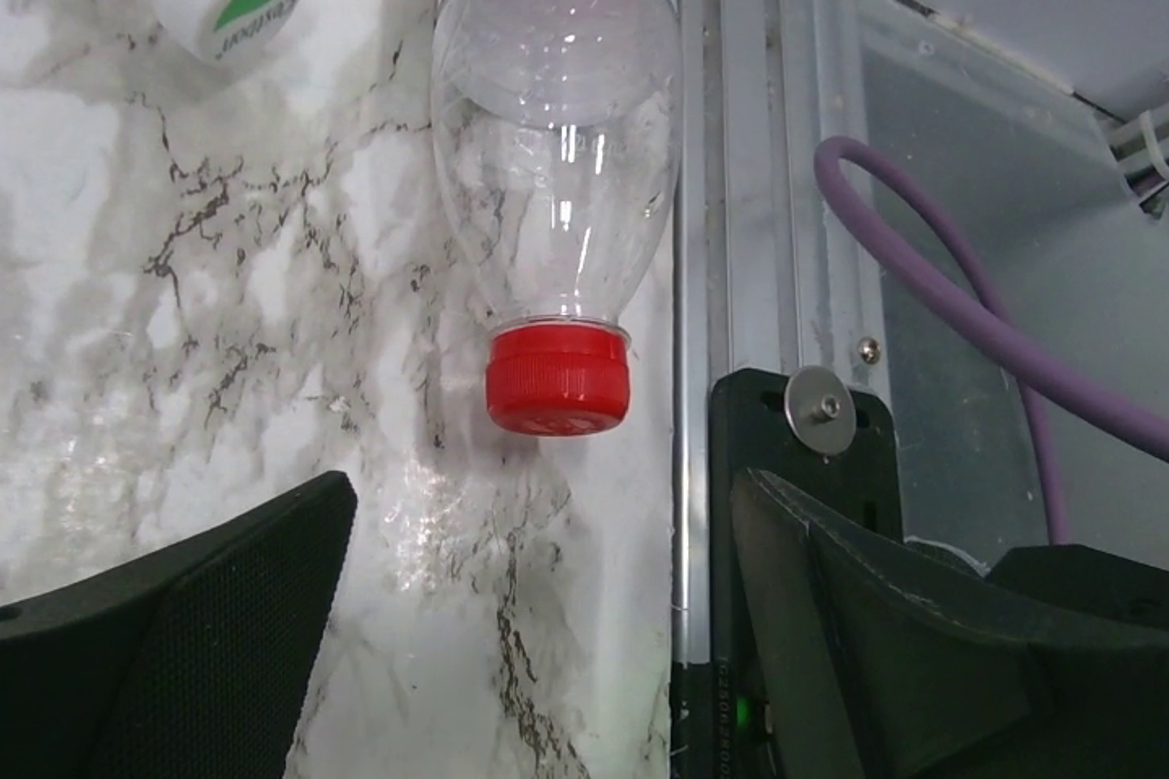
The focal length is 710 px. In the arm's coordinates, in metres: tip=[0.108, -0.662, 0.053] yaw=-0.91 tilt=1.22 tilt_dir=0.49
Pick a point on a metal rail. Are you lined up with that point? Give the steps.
Metal rail: at (694, 325)
Spot straight below the gripper: (487, 508)
Gap right in the picture ~ 0.066 m
Gap up in the picture ~ 0.062 m
Picture right, in the arm's axes = (cos(yaw), sin(yaw)) = (cos(-0.91), sin(-0.91)) = (0.614, -0.790)
Picture up, in the arm's axes = (-sin(yaw), cos(yaw)) = (0.790, 0.614)
Move = gap right * picture right + gap up * picture up = 0.066 * (0.614, -0.790) + 0.062 * (0.790, 0.614) = (0.090, -0.014) m
Target = tip + move = (0.108, -0.662) + (0.090, -0.014) = (0.198, -0.676) m
Distance to move = sqrt(0.090**2 + (-0.014)**2) = 0.091 m
Lined up (within 0.02 m)? 0.091 >= 0.02, so no
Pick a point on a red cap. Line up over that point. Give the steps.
Red cap: at (559, 378)
Spot straight below the gripper: (487, 508)
Gap right in the picture ~ 0.000 m
Gap up in the picture ~ 0.021 m
Picture right, in the arm's axes = (cos(yaw), sin(yaw)) = (cos(-0.91), sin(-0.91)) = (0.614, -0.790)
Picture up, in the arm's axes = (-sin(yaw), cos(yaw)) = (0.790, 0.614)
Move = gap right * picture right + gap up * picture up = 0.000 * (0.614, -0.790) + 0.021 * (0.790, 0.614) = (0.017, 0.013) m
Target = tip + move = (0.108, -0.662) + (0.017, 0.013) = (0.125, -0.649) m
Distance to move = sqrt(0.017**2 + 0.013**2) = 0.021 m
Lined up already (within 0.02 m)? 0.021 >= 0.02, so no
